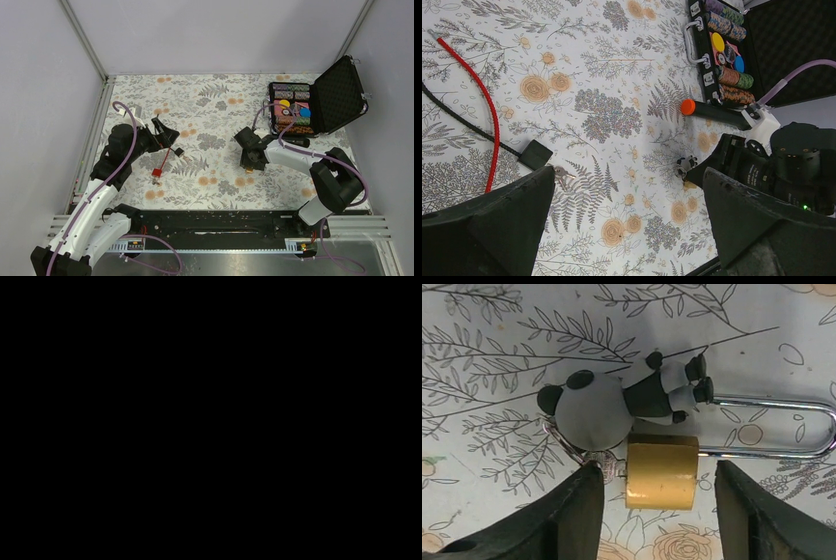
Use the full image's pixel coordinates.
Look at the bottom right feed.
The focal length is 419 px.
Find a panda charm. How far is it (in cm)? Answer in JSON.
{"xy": [594, 413], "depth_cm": 13.7}
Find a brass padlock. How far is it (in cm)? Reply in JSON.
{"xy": [663, 470], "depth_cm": 15.2}
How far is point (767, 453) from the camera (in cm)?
16.1
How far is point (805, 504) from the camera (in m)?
0.172
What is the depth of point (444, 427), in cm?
16.1
